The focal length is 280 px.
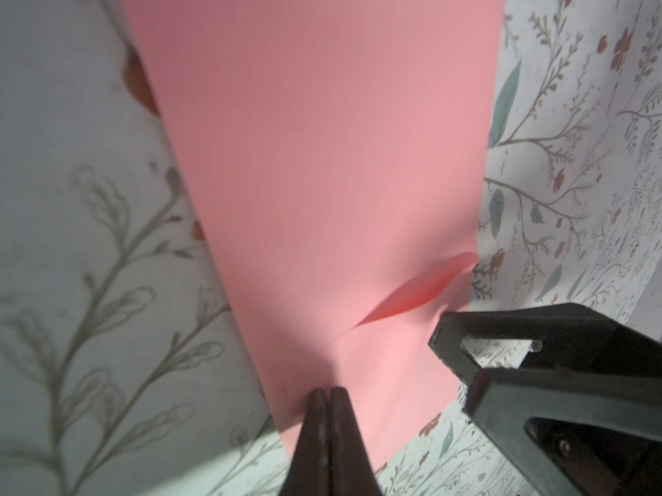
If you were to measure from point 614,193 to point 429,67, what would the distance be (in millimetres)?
219

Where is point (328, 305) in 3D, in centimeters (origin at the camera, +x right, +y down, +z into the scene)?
(-0.1, 1.6, 8.4)

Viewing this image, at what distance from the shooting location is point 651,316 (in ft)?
1.602

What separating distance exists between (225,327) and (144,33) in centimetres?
5.6

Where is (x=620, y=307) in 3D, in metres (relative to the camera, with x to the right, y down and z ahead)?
(0.403, 0.077, 0.387)

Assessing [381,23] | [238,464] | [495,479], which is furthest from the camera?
[495,479]

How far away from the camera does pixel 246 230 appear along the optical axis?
63 millimetres

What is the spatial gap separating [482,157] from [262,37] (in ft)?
0.277

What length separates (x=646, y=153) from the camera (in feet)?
0.684

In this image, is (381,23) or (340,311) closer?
(381,23)

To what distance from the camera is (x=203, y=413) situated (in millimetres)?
74

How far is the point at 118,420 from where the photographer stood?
0.062 metres

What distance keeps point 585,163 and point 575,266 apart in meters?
0.088

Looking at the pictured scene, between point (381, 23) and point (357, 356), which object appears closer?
point (381, 23)

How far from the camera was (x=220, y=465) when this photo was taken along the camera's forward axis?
0.083 m

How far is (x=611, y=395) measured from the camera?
0.251 ft

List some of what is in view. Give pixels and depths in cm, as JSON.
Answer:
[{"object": "paper", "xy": [322, 193], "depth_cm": 7.0}]

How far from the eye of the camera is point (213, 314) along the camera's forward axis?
0.066 metres
